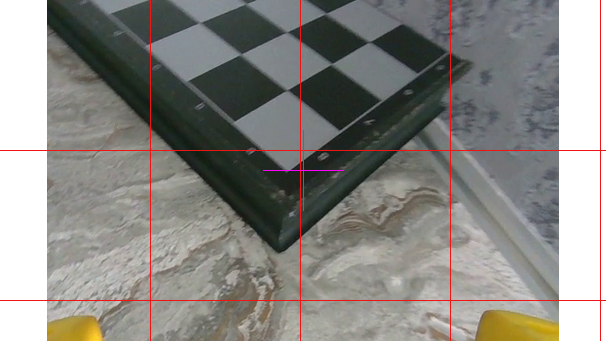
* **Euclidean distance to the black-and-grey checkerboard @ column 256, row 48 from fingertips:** 190 mm
